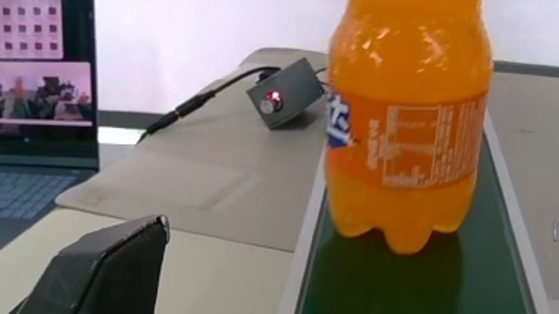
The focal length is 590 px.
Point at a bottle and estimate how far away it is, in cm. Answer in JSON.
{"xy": [414, 101], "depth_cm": 20.9}
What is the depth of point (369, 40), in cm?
21.1
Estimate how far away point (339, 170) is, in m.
0.234
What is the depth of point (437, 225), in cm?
23.4
